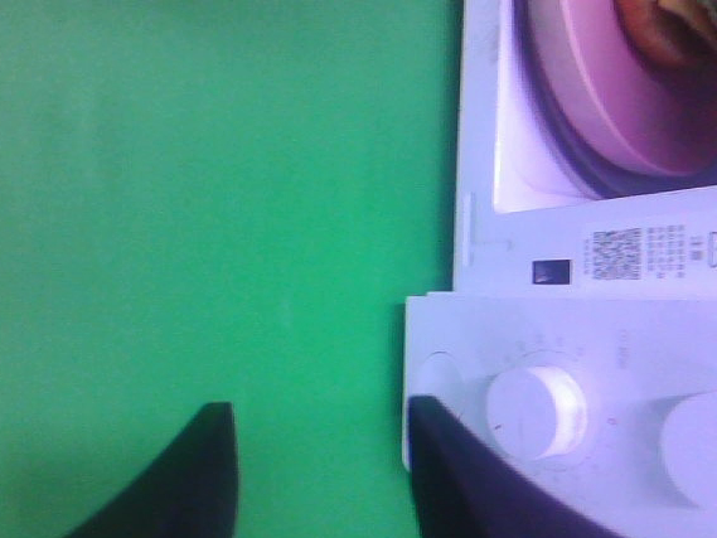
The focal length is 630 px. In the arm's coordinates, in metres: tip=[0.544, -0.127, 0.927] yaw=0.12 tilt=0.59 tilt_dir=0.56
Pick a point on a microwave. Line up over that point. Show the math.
Microwave: at (567, 355)
Spot straight below the gripper: (88, 306)
Offset right in the picture ~ 0.158 m
Offset up in the picture ~ -0.015 m
Picture right, in the arm's axes = (cos(yaw), sin(yaw)) = (cos(0.12), sin(0.12)) = (0.993, 0.120)
Picture up, in the arm's axes = (-sin(yaw), cos(yaw)) = (-0.120, 0.993)
Move = offset right * picture right + offset up * picture up = 0.158 * (0.993, 0.120) + (-0.015) * (-0.120, 0.993) = (0.159, 0.004) m
New position = tip + move = (0.544, -0.127) + (0.159, 0.004) = (0.703, -0.123) m
Length of the move = sqrt(0.159**2 + 0.004**2) = 0.159 m
Lined up before the move (within 0.02 m)? 0.159 >= 0.02, so no
